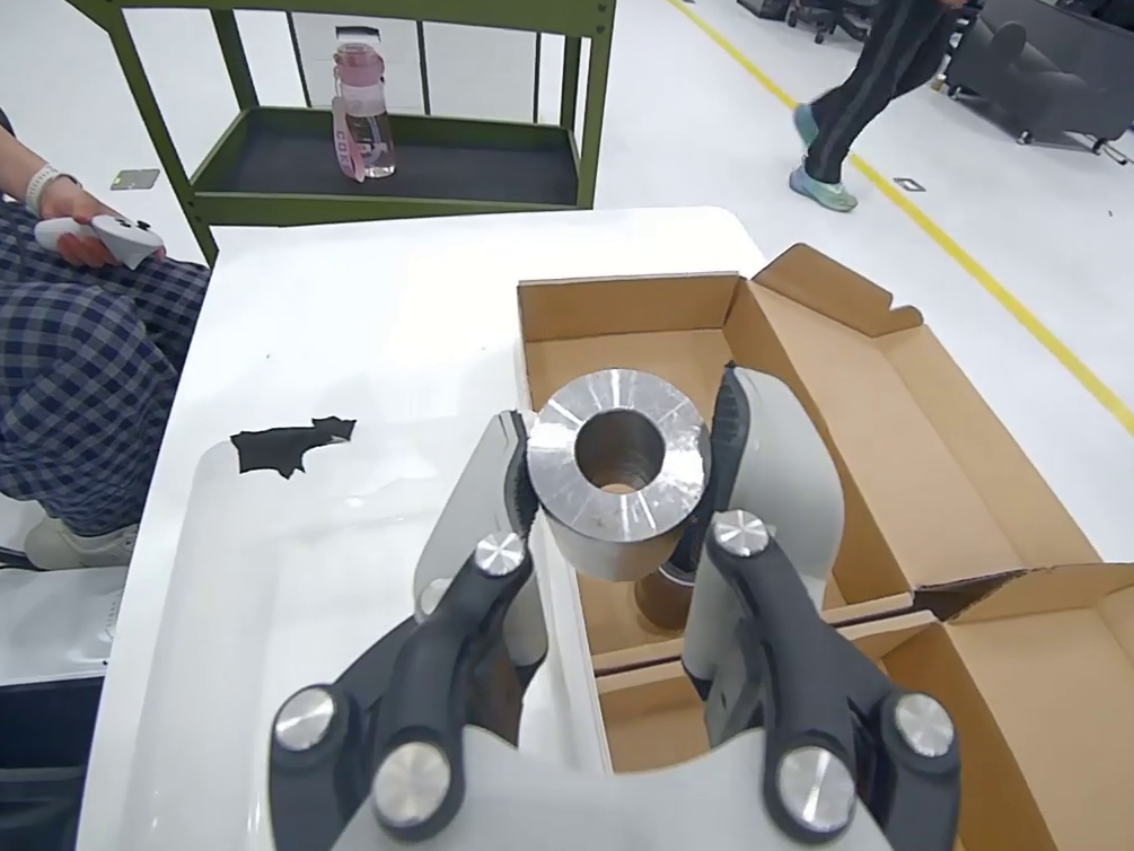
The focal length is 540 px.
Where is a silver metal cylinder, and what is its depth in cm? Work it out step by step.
Pixel: (624, 521)
Opposite edges: (542, 506), (707, 436)
Size in the image = sqrt((707 - 542)^2 + (506 - 436)^2) = 179 px
Actual size: about 3.8 cm
Distance = focal length * actual size / size in the image = 540 * 3.8 / 179 = 11.5 cm
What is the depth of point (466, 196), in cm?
99.8
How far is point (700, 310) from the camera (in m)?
0.528
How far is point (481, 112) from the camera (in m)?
1.856
